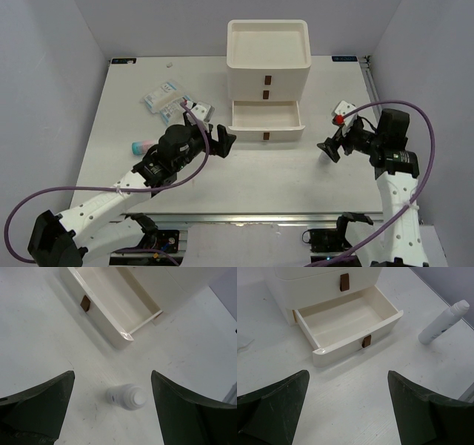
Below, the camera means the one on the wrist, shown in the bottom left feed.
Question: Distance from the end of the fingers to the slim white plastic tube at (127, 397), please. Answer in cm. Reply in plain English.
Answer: From the fingertips, the distance to the slim white plastic tube at (127, 397) comes to 7.2 cm.

